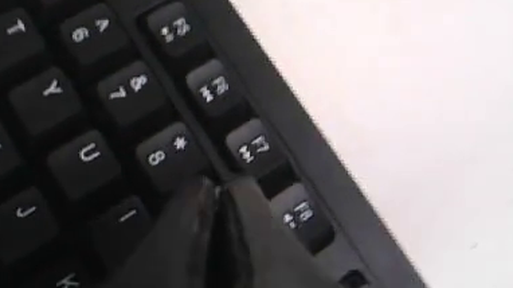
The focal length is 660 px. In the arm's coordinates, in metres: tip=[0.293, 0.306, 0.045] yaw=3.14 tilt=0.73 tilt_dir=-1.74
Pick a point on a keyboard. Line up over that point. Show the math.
Keyboard: at (11, 72)
Going straight down, the gripper lands at: (182, 272)
Error right in the picture ≈ -0.044 m
Error up in the picture ≈ 0.048 m
Picture right, in the arm's axes = (cos(yaw), sin(yaw)) = (cos(3.14), sin(3.14)) = (-1.000, 0.002)
Picture up, in the arm's axes = (-sin(yaw), cos(yaw)) = (-0.002, -1.000)
Move = error right · picture right + error up · picture up = -0.044 · (-1.000, 0.002) + 0.048 · (-0.002, -1.000) = (0.044, -0.048) m
Goal = tip + move = (0.293, 0.306) + (0.044, -0.048) = (0.337, 0.258) m
Length of the move = √(0.044² + (-0.048)²) = 0.065 m
Lined up before moving (within 0.02 m)? 0.065 ≥ 0.02, so no
